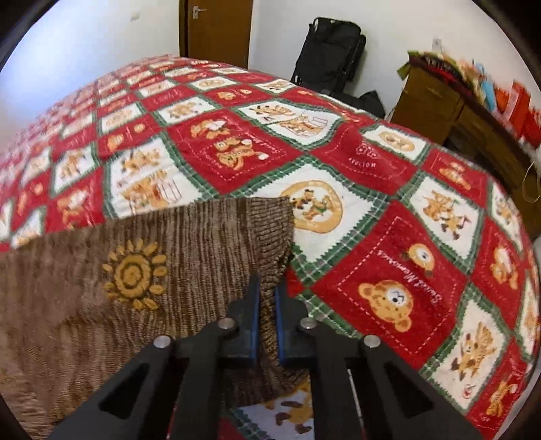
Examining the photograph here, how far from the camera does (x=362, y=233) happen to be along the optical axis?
0.460 ft

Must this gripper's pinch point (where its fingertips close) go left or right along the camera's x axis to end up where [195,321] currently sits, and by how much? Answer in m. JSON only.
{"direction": "left", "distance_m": 0.041}

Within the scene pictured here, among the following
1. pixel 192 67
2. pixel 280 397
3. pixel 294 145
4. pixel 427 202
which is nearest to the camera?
pixel 280 397

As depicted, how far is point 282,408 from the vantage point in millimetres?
86

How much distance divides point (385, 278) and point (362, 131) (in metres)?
0.207

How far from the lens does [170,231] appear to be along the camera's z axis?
0.470 feet

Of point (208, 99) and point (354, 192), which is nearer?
point (354, 192)

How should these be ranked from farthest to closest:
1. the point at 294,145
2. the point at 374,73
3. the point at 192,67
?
the point at 374,73 > the point at 192,67 > the point at 294,145

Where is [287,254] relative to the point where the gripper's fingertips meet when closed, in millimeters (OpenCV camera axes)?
(14, -22, 5)

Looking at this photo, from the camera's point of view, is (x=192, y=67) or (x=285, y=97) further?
(x=192, y=67)

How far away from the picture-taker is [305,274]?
0.421 feet

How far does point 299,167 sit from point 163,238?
131 millimetres

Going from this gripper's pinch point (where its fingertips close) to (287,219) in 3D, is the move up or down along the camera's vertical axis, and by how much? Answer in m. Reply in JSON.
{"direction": "up", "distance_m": 0.045}

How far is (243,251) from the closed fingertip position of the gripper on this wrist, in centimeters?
2.8

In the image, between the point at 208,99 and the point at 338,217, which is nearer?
the point at 338,217

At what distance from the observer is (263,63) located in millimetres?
1931

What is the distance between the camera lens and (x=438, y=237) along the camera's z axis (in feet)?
0.401

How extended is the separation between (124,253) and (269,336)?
0.119 meters

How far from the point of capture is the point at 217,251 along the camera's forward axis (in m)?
0.135

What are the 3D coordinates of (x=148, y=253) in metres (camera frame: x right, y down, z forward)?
(-0.083, 0.016, 0.131)

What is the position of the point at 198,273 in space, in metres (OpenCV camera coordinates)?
(-0.042, 0.027, 0.126)

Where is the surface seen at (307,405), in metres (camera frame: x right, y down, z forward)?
(0.024, 0.101, 0.086)

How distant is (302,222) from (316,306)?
62mm

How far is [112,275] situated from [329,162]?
0.209m

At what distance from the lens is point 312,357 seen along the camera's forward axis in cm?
5.9

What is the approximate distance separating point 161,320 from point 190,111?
0.282 meters

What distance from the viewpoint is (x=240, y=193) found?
0.168 m
